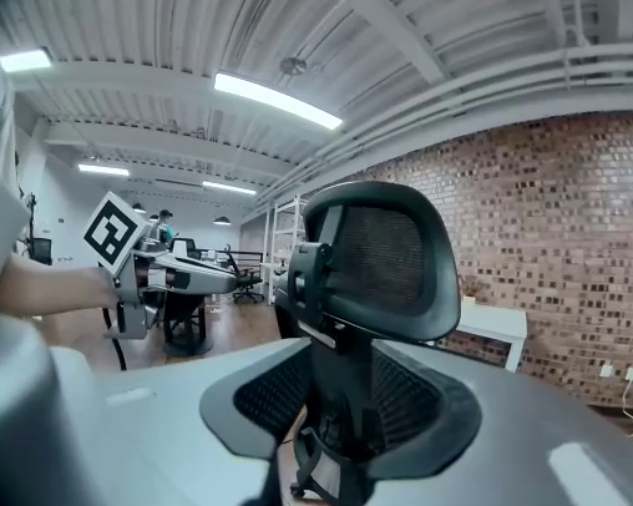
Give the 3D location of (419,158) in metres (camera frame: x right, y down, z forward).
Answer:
(1.148, -1.078, 1.792)

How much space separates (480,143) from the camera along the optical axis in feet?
3.967

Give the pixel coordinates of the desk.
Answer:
[494,325]

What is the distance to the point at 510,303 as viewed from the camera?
1.020m

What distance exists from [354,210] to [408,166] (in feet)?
7.147

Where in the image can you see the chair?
(389, 257)

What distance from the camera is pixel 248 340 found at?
7.143 ft

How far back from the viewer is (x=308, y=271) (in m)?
0.231

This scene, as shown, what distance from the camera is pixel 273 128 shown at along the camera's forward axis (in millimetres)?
2671

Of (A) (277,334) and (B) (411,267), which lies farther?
(A) (277,334)

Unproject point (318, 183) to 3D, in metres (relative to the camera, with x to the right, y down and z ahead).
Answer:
(0.019, -1.377, 3.605)

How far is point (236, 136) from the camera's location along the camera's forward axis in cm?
292.5

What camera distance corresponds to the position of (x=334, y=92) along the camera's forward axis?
5.898 feet

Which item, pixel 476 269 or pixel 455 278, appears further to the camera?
pixel 476 269

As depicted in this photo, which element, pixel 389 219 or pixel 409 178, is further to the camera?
pixel 409 178

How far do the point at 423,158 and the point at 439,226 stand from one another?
7.012 feet

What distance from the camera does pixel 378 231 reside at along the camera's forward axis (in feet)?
0.778

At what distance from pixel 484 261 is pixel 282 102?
226.6 centimetres

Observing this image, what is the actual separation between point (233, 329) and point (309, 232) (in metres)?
2.610
